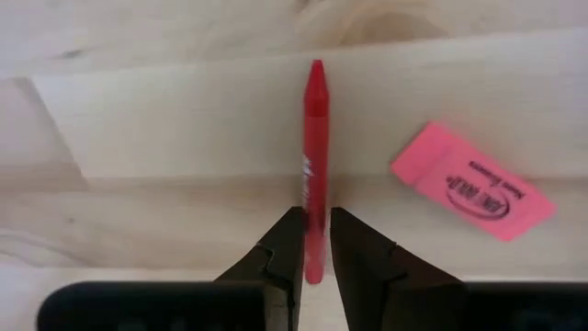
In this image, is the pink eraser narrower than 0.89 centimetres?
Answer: nope
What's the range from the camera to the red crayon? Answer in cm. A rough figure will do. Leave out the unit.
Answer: 9
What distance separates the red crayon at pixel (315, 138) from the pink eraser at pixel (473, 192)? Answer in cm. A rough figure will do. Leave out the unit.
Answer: 5
